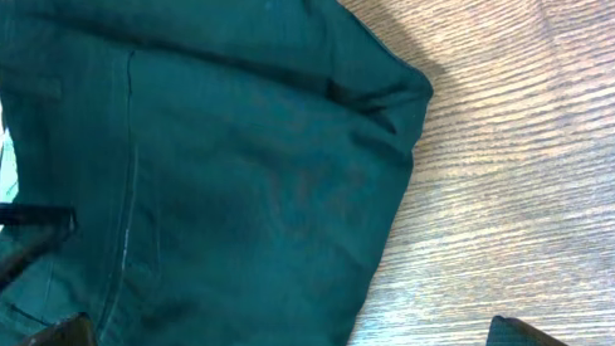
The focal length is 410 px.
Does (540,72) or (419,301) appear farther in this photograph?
(419,301)

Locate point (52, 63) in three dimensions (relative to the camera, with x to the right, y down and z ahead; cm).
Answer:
(-17.5, -7.5, 27.7)

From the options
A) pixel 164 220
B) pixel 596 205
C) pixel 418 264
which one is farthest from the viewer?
pixel 164 220

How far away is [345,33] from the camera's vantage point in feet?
0.65

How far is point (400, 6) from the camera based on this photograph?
0.628ft

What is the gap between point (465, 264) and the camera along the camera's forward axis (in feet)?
0.62

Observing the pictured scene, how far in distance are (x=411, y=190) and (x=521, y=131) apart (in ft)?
0.17

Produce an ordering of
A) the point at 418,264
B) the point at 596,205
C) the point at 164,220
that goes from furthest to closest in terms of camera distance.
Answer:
the point at 164,220
the point at 418,264
the point at 596,205

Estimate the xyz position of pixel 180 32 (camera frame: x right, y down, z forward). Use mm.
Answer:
(-73, -81, 235)

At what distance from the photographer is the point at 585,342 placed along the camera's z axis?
0.17 metres

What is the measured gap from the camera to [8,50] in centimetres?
28.9

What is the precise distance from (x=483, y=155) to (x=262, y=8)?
131 millimetres

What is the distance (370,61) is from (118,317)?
0.23 metres

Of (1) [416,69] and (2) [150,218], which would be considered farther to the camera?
(2) [150,218]

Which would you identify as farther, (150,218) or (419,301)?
(150,218)

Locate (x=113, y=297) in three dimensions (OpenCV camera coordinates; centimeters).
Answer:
(-12.9, 8.3, 26.6)

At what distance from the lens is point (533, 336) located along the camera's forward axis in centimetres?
7.9

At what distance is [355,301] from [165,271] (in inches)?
4.77

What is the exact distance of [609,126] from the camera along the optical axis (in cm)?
16.6

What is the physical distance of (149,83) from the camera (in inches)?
9.38

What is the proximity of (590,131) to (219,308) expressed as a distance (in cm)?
20.6

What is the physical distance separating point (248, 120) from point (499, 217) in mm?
131

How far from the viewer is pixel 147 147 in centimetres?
24.7
